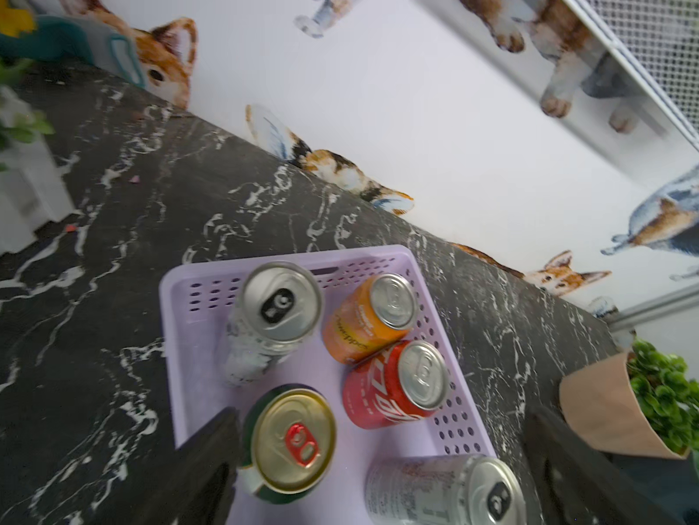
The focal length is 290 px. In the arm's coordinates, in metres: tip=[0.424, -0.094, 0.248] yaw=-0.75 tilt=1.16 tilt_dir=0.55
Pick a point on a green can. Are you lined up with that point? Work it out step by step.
Green can: pixel (289, 431)
Going straight down, the gripper lands at: (283, 449)
Error right in the picture ≈ 0.001 m
Error up in the picture ≈ 0.009 m
Picture right, in the arm's axes = (cos(yaw), sin(yaw)) = (cos(-0.75), sin(-0.75)) = (0.732, -0.682)
Picture up, in the arm's axes = (-sin(yaw), cos(yaw)) = (0.682, 0.732)
Move = error right * picture right + error up * picture up = 0.001 * (0.732, -0.682) + 0.009 * (0.682, 0.732) = (0.007, 0.006) m
New position = tip + move = (0.424, -0.094) + (0.007, 0.006) = (0.431, -0.088) m
Distance to move = sqrt(0.007^2 + 0.006^2) = 0.009 m
Lined up (within 0.02 m)? 0.009 < 0.02, so yes
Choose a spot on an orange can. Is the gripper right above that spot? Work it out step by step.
Orange can: pixel (374, 318)
Going straight down, the gripper lands at: (283, 449)
Error right in the picture ≈ 0.063 m
Error up in the picture ≈ 0.097 m
Picture right, in the arm's axes = (cos(yaw), sin(yaw)) = (cos(-0.75), sin(-0.75)) = (0.732, -0.682)
Picture up, in the arm's axes = (-sin(yaw), cos(yaw)) = (0.682, 0.732)
Move = error right * picture right + error up * picture up = 0.063 * (0.732, -0.682) + 0.097 * (0.682, 0.732) = (0.112, 0.028) m
New position = tip + move = (0.424, -0.094) + (0.112, 0.028) = (0.536, -0.066) m
Distance to move = sqrt(0.112^2 + 0.028^2) = 0.115 m
Lined up (within 0.02 m)? 0.115 >= 0.02, so no
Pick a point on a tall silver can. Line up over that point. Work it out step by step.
Tall silver can: pixel (464, 489)
Going straight down, the gripper lands at: (283, 449)
Error right in the picture ≈ 0.120 m
Error up in the picture ≈ -0.021 m
Picture right, in the arm's axes = (cos(yaw), sin(yaw)) = (cos(-0.75), sin(-0.75)) = (0.732, -0.682)
Picture up, in the arm's axes = (-sin(yaw), cos(yaw)) = (0.682, 0.732)
Move = error right * picture right + error up * picture up = 0.120 * (0.732, -0.682) + (-0.021) * (0.682, 0.732) = (0.074, -0.097) m
New position = tip + move = (0.424, -0.094) + (0.074, -0.097) = (0.498, -0.191) m
Distance to move = sqrt(0.074^2 + (-0.097)^2) = 0.122 m
Already lined up (within 0.02 m)? 0.122 >= 0.02, so no
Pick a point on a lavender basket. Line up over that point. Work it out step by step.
Lavender basket: pixel (199, 288)
Going straight down, the gripper lands at: (283, 449)
Error right in the picture ≈ -0.079 m
Error up in the picture ≈ 0.108 m
Picture right, in the arm's axes = (cos(yaw), sin(yaw)) = (cos(-0.75), sin(-0.75)) = (0.732, -0.682)
Picture up, in the arm's axes = (-sin(yaw), cos(yaw)) = (0.682, 0.732)
Move = error right * picture right + error up * picture up = -0.079 * (0.732, -0.682) + 0.108 * (0.682, 0.732) = (0.016, 0.133) m
New position = tip + move = (0.424, -0.094) + (0.016, 0.133) = (0.440, 0.039) m
Distance to move = sqrt(0.016^2 + 0.133^2) = 0.134 m
Already lined up (within 0.02 m)? 0.134 >= 0.02, so no
